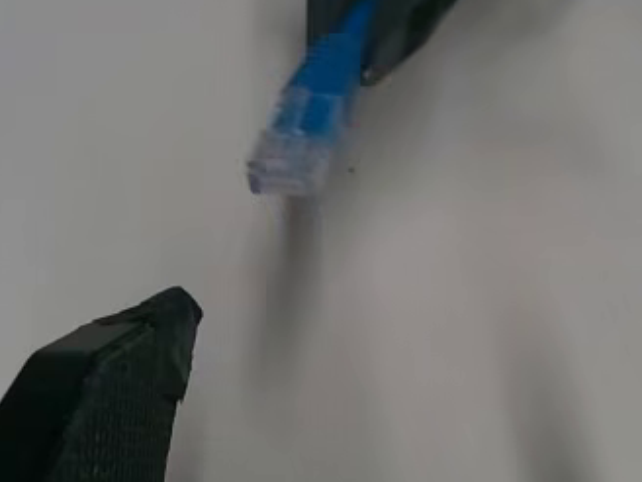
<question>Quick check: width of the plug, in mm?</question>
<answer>12</answer>
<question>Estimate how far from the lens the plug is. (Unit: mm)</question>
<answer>130</answer>
